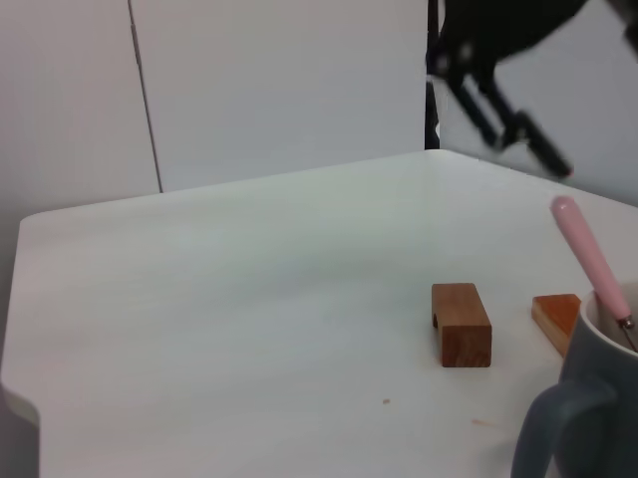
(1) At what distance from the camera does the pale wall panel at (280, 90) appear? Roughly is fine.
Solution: About 79 cm
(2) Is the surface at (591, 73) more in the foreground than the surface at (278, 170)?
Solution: Yes
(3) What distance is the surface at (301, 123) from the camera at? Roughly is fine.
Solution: About 81 cm
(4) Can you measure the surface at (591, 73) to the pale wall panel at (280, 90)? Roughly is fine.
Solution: About 37 cm
